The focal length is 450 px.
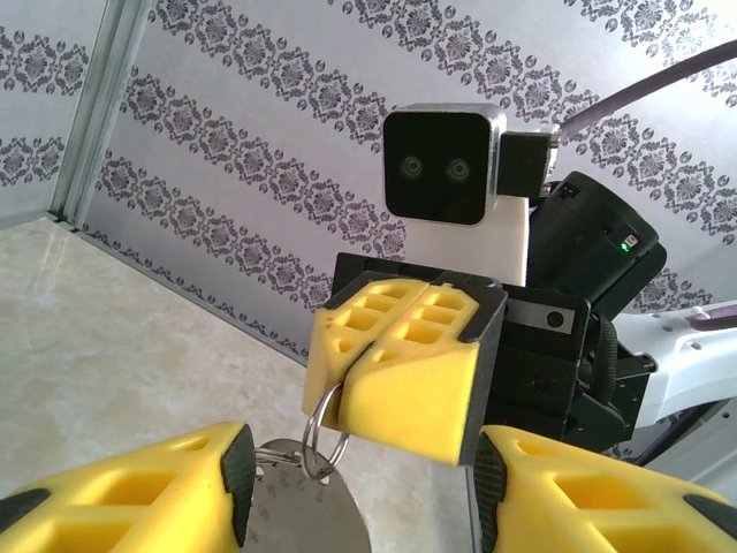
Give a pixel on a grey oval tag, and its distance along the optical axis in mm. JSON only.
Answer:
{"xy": [302, 513], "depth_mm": 114}

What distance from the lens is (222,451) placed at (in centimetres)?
7.7

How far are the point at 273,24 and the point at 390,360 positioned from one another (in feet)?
2.038

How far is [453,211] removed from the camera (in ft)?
0.563

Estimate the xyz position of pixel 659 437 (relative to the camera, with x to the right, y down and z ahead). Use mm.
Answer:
(482, 253, 724)

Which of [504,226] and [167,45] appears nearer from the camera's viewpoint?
[504,226]

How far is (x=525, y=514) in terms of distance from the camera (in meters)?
0.067

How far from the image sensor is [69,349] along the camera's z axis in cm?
47.7

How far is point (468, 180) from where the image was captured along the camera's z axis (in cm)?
16.4

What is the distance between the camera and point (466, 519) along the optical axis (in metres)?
0.563

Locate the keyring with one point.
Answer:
[321, 431]

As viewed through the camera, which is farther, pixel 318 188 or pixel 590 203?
pixel 318 188

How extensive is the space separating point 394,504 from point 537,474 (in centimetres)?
50.9

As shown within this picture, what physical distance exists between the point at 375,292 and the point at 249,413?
16.93 inches

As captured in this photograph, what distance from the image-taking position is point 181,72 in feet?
2.101

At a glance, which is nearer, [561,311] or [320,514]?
[320,514]

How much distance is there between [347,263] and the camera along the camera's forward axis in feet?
0.640

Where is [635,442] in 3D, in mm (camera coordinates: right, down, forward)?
(448, 266, 732)

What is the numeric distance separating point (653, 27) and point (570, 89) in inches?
4.32
